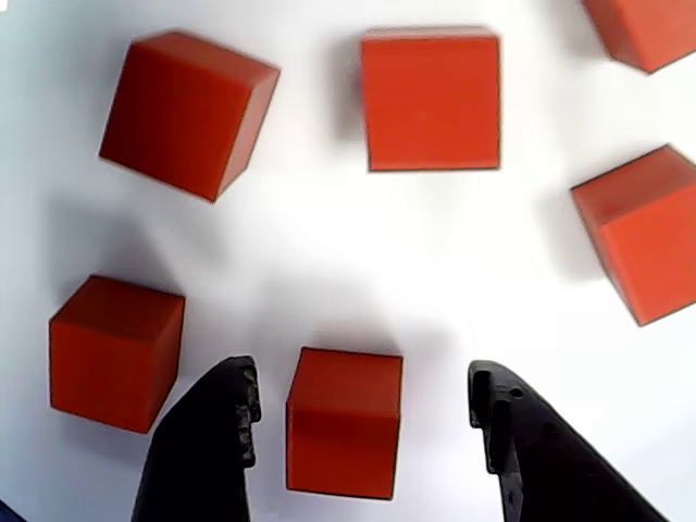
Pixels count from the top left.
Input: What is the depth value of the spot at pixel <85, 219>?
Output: 4.5 inches.
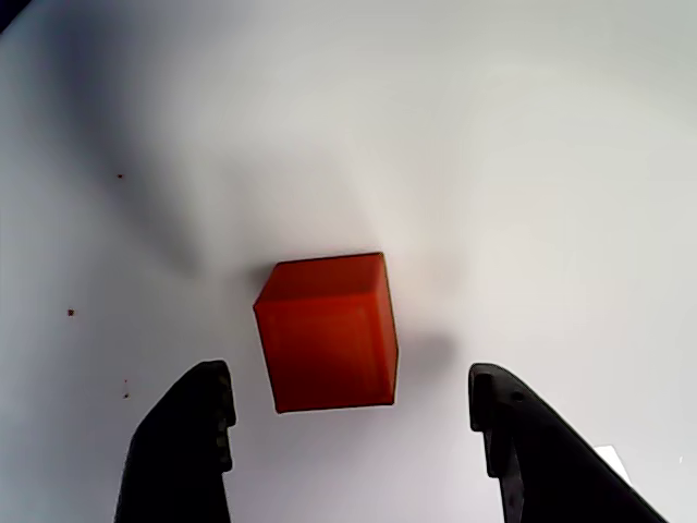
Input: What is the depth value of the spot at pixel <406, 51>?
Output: 3.8 inches.
